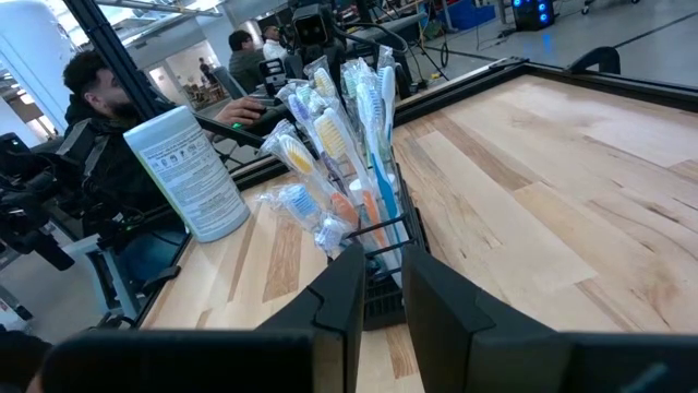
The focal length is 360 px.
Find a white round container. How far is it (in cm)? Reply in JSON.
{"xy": [168, 142], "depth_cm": 53.2}
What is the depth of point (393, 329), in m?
0.307
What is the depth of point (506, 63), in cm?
75.7
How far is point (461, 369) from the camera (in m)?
0.063
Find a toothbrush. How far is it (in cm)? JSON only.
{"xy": [297, 153], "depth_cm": 23.1}
